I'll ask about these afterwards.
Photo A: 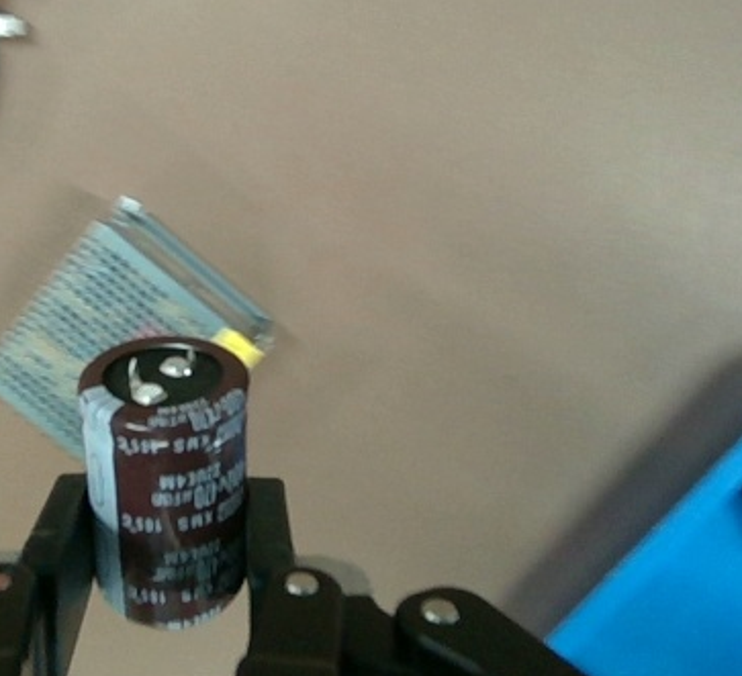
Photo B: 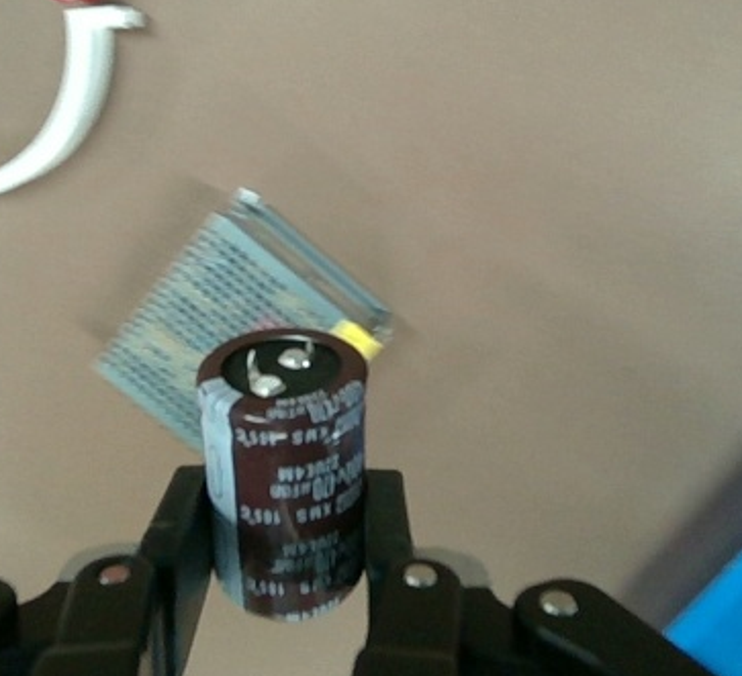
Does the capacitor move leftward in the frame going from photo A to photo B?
no
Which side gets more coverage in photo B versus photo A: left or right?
left
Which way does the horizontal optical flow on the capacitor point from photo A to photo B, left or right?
right
